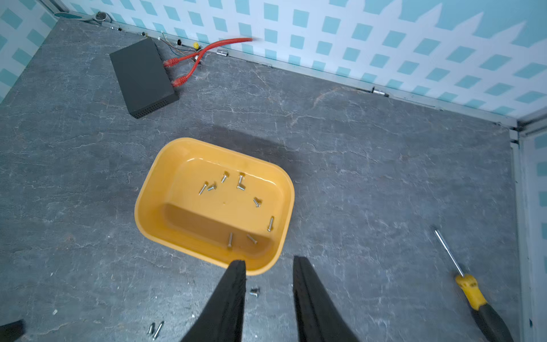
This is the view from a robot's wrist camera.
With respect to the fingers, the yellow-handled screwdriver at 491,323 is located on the right.
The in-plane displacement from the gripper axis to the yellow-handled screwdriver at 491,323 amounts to 0.343 m to the right and 0.250 m down.
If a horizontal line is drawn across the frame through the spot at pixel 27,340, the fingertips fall above it.
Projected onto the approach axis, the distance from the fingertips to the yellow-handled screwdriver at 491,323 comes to 0.105 m.
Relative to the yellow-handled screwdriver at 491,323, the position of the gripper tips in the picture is higher.
